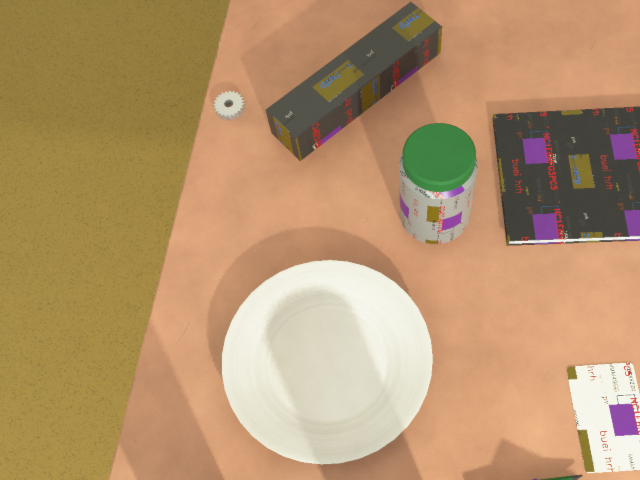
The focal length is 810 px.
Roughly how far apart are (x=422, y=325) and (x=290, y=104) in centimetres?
24.5

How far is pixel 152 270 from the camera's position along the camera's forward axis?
5.200 feet

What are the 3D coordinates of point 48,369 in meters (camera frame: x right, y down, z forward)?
(-0.508, 0.242, 1.514)

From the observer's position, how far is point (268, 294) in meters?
0.704

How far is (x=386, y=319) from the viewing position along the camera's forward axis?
0.693 meters

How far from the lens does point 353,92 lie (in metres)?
0.761

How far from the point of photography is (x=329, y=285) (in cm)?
70.9

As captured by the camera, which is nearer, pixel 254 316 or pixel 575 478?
pixel 575 478

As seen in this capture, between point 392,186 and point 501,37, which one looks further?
point 501,37

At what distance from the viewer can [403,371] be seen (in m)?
0.671

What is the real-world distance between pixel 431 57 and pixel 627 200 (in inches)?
9.42

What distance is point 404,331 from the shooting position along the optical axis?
68.3cm

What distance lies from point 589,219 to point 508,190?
7.5cm

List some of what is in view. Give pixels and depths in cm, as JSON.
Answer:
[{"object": "jar", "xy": [437, 182], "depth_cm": 63.4}, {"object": "plate", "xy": [327, 362], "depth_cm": 68.8}]

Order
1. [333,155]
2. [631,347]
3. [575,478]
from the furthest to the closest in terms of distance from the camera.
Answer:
[333,155] > [631,347] > [575,478]

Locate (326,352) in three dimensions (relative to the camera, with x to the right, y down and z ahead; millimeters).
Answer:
(6, 96, 691)

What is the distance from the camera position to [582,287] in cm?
70.1

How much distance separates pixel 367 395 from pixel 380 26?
0.360m
